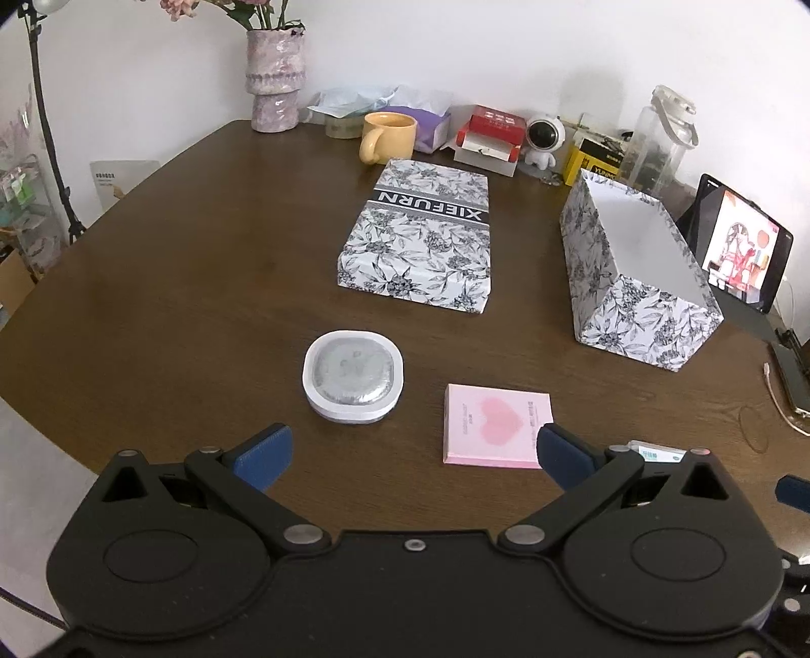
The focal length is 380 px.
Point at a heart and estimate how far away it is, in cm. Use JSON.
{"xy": [496, 424], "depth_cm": 29.8}
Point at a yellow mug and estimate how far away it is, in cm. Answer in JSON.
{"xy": [387, 137], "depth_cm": 57.2}
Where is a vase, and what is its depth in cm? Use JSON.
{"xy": [273, 76], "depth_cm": 58.1}
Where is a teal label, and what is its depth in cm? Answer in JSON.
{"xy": [657, 452], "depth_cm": 28.7}
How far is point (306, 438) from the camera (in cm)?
28.7
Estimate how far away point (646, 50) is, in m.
0.483
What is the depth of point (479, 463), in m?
0.285
